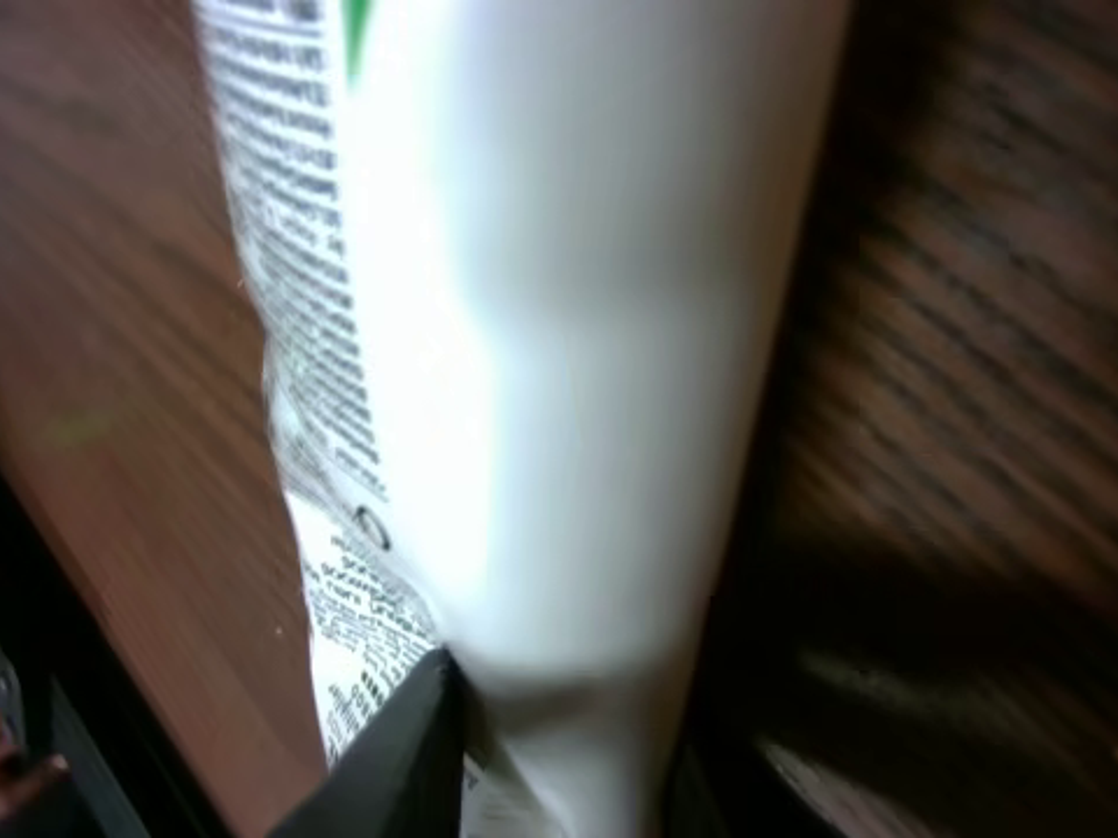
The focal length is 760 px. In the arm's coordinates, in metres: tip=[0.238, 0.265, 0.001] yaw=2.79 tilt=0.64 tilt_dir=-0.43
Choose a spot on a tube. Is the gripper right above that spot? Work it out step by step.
Tube: pixel (518, 166)
Where the gripper would land: (552, 692)
Error right in the image ≈ -0.001 m
Error up in the image ≈ 0.063 m
Image right, in the arm's axes = (cos(yaw), sin(yaw)) = (cos(2.79), sin(2.79)) = (-0.939, 0.344)
Image up, in the arm's axes = (-sin(yaw), cos(yaw)) = (-0.344, -0.939)
Move = error right * image right + error up * image up = -0.001 * (-0.939, 0.344) + 0.063 * (-0.344, -0.939) = (-0.021, -0.060) m
Goal = tip + move = (0.238, 0.265) + (-0.021, -0.060) = (0.217, 0.205) m
Length of the move = sqrt((-0.021)^2 + (-0.060)^2) = 0.064 m
Lined up (within 0.02 m)? 0.064 >= 0.02, so no
